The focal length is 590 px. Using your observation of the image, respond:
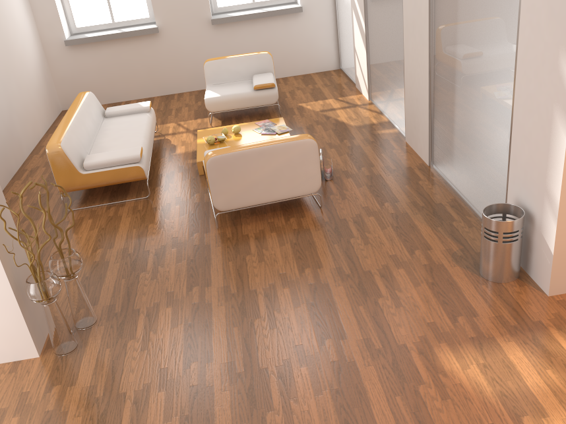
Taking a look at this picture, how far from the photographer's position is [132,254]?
4648 mm

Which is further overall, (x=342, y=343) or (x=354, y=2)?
(x=354, y=2)

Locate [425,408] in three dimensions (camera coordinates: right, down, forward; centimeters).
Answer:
(71, 98, 290)

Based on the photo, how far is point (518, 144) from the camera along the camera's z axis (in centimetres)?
365

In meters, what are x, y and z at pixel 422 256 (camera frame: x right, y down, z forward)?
(0.98, 0.31, 4.13)

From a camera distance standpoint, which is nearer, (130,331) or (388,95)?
(130,331)

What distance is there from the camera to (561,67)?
120 inches

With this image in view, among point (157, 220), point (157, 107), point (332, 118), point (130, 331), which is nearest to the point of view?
point (130, 331)

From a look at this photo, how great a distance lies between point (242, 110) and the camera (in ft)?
25.5

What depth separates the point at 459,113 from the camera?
4.58 meters

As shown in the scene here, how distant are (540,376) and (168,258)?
272cm

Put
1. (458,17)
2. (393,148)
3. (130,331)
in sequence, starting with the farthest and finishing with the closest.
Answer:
(393,148)
(458,17)
(130,331)

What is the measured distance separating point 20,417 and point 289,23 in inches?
273

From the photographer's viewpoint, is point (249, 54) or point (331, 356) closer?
point (331, 356)

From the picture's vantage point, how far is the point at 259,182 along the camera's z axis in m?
4.70

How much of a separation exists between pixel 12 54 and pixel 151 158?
2348mm

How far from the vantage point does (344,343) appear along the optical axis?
340cm

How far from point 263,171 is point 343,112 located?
9.25ft

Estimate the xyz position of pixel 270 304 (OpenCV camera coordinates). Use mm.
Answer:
(-80, 610, 3824)

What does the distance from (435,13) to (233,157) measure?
2.01m

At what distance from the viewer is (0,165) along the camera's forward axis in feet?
20.5

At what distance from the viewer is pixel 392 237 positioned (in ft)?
14.5

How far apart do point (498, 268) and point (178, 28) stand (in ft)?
21.0
